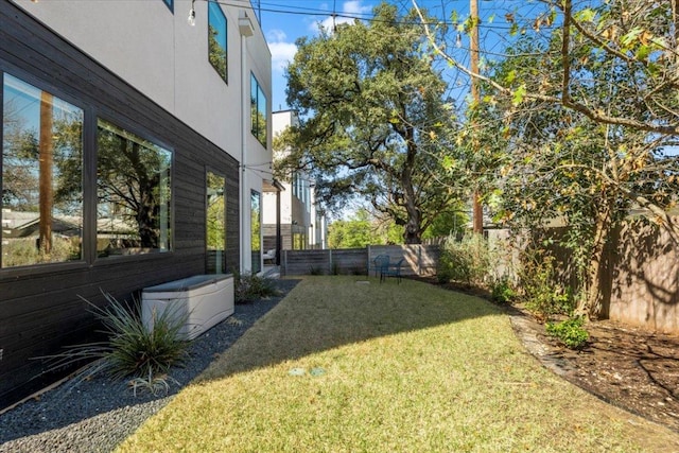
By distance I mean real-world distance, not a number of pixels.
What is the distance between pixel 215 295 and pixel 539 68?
195 inches

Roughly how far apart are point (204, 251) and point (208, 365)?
3.56 metres

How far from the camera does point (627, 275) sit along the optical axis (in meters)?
5.62

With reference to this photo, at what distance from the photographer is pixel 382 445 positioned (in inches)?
96.0

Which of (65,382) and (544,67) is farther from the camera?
(544,67)

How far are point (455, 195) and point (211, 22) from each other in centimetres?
731

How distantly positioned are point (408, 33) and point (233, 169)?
6378 millimetres

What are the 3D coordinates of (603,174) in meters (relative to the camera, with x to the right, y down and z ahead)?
(2.56, -0.50, 3.66)

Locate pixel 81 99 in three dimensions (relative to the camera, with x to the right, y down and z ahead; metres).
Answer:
(-2.55, -1.26, 3.72)

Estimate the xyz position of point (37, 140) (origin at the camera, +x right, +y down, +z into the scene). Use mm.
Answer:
(-2658, -757, 3320)

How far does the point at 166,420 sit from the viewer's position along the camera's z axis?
8.86ft

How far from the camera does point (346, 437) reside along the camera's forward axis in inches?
99.3

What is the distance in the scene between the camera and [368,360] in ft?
13.2

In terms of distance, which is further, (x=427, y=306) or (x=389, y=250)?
(x=389, y=250)

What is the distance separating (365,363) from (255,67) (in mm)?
9720

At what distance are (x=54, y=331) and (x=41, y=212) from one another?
3.46ft

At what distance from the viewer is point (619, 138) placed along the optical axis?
16.0 feet

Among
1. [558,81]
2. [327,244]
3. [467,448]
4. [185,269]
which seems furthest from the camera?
[327,244]

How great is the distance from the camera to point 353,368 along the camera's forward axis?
3.77 metres

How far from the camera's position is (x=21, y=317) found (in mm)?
2963

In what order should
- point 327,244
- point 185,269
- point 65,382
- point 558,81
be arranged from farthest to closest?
point 327,244 > point 185,269 > point 558,81 > point 65,382

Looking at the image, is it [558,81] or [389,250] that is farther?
[389,250]

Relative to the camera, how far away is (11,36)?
292cm
